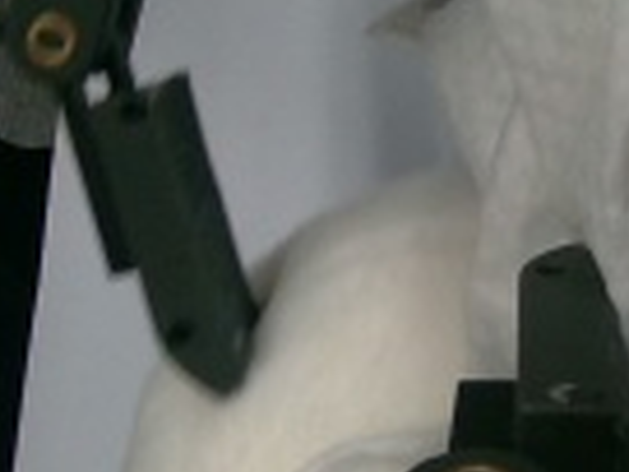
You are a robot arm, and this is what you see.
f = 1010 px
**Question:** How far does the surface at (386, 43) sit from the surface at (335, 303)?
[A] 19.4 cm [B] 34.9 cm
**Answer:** A

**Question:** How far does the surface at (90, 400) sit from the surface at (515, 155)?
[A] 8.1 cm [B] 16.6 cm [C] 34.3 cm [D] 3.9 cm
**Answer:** B

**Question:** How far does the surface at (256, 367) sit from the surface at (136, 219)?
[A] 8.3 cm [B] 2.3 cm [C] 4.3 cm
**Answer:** B

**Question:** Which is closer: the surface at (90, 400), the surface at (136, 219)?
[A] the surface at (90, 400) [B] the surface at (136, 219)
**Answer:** B

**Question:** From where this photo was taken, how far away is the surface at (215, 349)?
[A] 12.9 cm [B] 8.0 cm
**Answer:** A

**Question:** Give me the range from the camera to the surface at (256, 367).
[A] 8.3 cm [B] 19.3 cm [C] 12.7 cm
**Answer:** C

